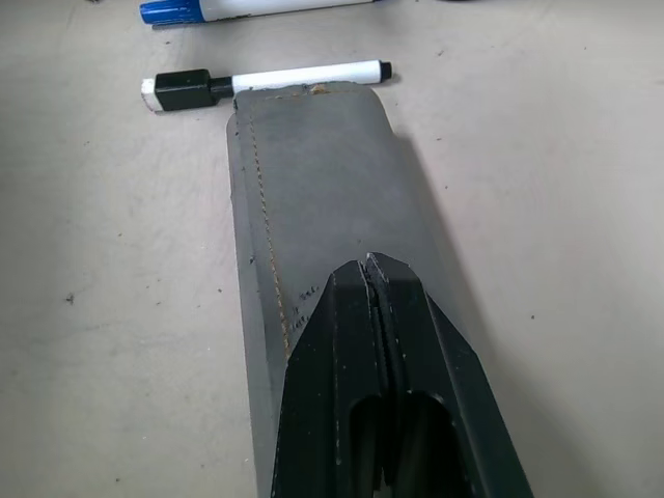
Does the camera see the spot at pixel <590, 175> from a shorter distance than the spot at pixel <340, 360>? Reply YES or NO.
NO
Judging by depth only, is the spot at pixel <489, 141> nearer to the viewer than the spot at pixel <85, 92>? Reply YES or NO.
YES
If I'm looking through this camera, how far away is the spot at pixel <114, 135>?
18cm
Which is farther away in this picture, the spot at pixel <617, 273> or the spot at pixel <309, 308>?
the spot at pixel <617, 273>
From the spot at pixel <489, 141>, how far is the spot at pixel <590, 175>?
4cm
